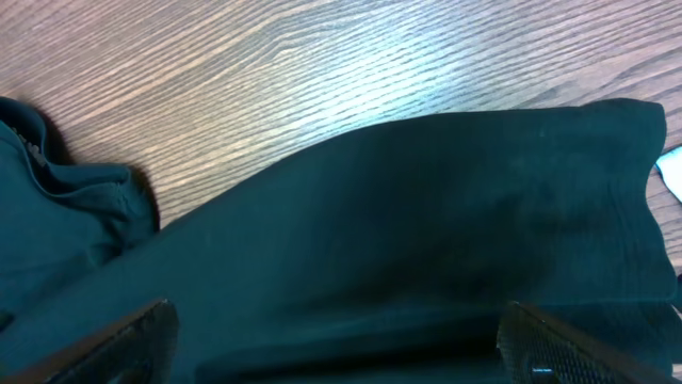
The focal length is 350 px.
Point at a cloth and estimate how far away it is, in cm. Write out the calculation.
Position in the image: (354, 261)
Opposite edges: (79, 281), (660, 232)
Size in pixels = √((660 - 79)² + (281 - 232)²) = 583 px
Real size ≈ 35.6 cm
Depth = focal length × real size / size in pixels = 350 × 35.6 / 583 = 21.4 cm
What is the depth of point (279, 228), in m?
0.228
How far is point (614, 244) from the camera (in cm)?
18.7
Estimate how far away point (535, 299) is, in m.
0.199
